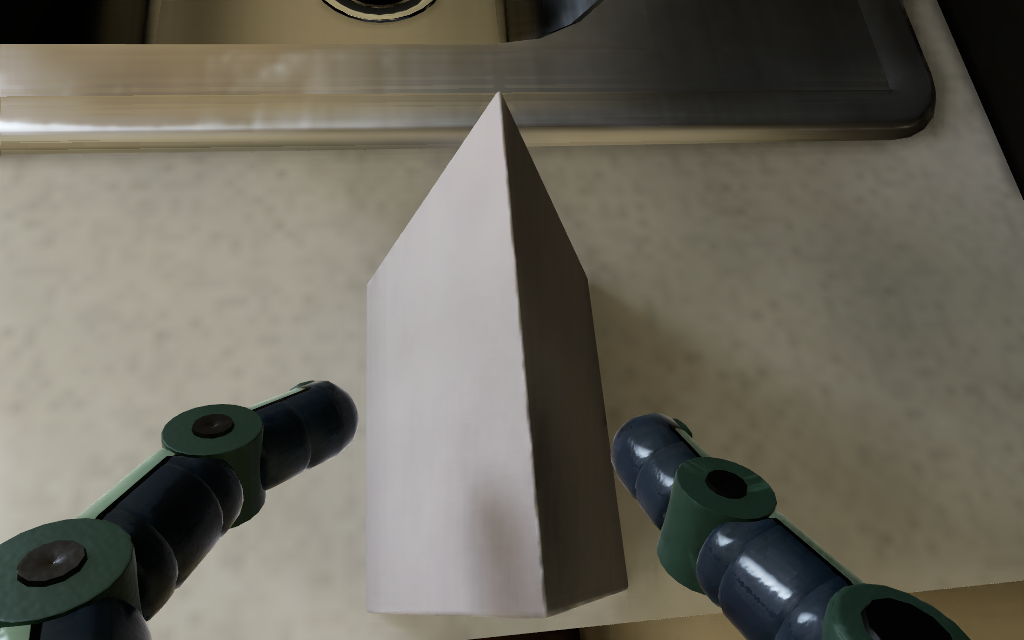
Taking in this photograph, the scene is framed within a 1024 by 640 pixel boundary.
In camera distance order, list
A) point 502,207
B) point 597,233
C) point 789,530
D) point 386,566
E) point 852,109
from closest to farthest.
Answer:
point 789,530 < point 502,207 < point 386,566 < point 597,233 < point 852,109

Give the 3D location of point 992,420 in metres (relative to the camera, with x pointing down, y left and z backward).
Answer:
(0.027, -0.129, -0.175)

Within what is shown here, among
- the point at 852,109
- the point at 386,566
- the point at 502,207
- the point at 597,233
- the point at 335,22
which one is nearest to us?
the point at 502,207

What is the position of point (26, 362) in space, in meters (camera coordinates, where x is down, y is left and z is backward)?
(0.010, 0.117, -0.157)

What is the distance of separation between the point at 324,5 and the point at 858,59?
1.113 ft

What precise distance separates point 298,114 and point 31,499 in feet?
0.38

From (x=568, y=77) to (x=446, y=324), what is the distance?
0.12 meters

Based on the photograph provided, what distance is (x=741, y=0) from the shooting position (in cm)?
22.1

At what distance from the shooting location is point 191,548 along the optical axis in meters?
0.06

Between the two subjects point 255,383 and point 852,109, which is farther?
point 852,109

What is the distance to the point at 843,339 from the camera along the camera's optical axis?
7.07 inches

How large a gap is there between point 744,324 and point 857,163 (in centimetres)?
7.1

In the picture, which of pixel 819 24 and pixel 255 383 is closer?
pixel 255 383

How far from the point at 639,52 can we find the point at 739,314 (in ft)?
0.30

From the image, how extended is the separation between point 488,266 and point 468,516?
0.128ft

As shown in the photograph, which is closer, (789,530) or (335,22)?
(789,530)

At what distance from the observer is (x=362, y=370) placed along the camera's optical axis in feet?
0.54

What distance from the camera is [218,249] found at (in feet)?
0.57

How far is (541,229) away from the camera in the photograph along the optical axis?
0.398 ft

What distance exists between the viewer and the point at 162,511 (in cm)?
6.2

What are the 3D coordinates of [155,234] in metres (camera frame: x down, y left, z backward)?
(-0.023, 0.094, -0.172)

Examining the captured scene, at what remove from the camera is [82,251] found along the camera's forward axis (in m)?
0.17

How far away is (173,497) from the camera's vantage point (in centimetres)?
6.4
